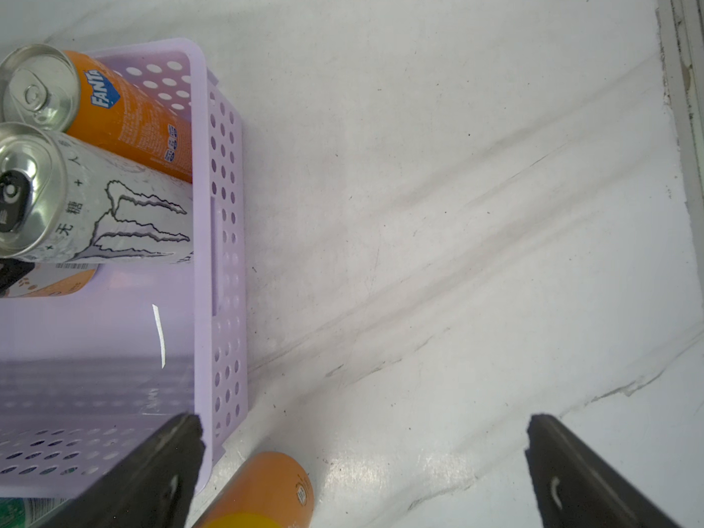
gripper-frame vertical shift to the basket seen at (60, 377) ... down by 14 cm
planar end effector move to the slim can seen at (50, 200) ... left by 13 cm and up by 4 cm
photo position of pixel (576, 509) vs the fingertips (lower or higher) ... lower
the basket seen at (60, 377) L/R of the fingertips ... left
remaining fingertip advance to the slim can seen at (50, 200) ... 7 cm
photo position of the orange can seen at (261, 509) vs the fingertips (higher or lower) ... lower
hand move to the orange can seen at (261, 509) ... left by 6 cm, down by 13 cm and forward by 5 cm
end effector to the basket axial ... 15 cm
